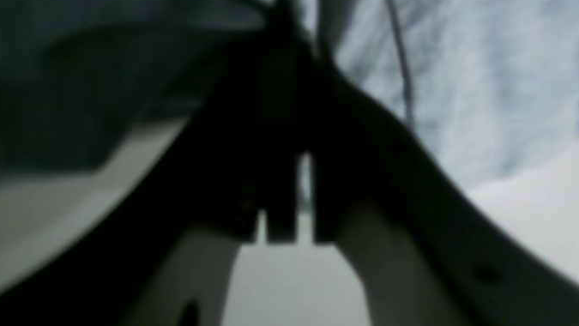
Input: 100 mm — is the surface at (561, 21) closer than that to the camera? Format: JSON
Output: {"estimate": false}
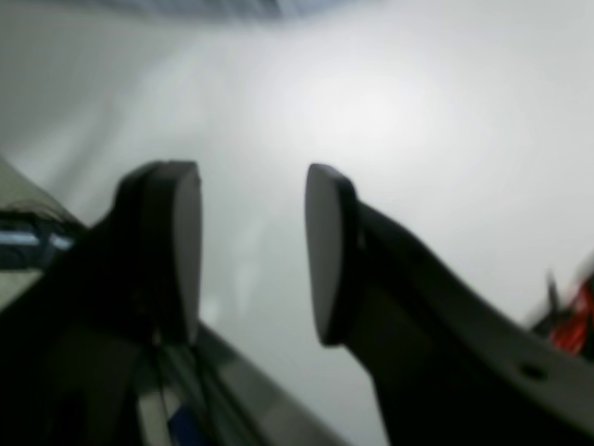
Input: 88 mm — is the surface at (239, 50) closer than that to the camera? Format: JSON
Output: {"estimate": false}
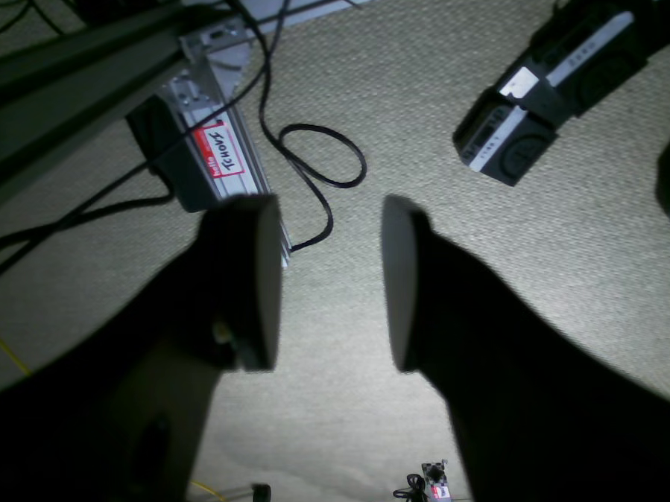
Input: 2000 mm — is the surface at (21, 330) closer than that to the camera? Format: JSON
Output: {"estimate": true}
